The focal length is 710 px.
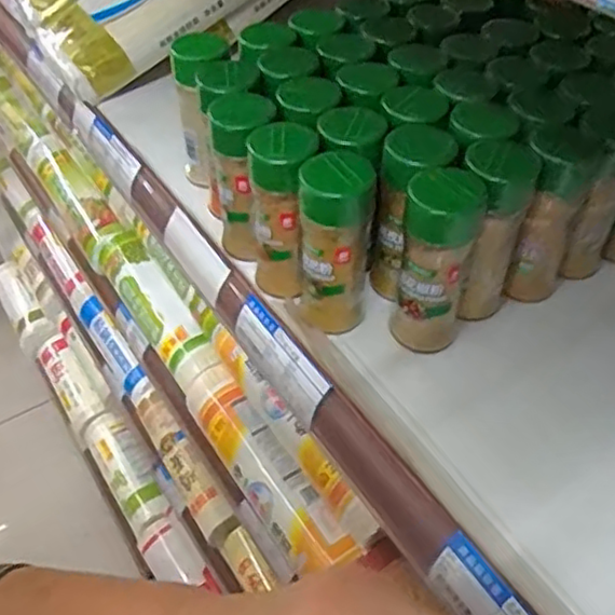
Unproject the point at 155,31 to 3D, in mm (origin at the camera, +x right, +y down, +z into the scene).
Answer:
(-134, -244, 610)

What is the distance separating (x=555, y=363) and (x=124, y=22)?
0.46 meters

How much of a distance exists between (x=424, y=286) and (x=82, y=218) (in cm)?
62.2

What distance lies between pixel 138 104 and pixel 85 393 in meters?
0.88

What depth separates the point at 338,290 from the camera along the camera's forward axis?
410 mm

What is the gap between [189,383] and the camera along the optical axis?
709 millimetres

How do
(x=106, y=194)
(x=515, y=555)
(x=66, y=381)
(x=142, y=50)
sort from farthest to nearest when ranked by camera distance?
1. (x=66, y=381)
2. (x=106, y=194)
3. (x=142, y=50)
4. (x=515, y=555)

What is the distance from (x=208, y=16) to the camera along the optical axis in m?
0.63

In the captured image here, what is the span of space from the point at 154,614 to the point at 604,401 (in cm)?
26.9

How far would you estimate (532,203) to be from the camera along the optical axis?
1.332 feet

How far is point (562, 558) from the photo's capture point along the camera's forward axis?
343mm

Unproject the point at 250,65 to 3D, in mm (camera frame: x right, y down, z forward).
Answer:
(-37, -159, 455)

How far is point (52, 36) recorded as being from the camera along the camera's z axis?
0.65 m

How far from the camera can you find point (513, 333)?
1.440ft

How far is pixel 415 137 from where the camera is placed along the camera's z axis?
39.9cm

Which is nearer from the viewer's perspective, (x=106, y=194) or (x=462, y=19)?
(x=462, y=19)

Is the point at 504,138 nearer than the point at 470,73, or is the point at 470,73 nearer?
the point at 504,138

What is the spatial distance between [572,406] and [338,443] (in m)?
0.13

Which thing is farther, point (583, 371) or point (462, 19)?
point (462, 19)

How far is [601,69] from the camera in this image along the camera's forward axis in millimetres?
466

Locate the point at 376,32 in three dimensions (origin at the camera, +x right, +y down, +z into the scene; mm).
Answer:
(49, -195, 493)

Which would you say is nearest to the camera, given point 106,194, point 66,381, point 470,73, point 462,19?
point 470,73

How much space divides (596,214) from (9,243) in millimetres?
1446
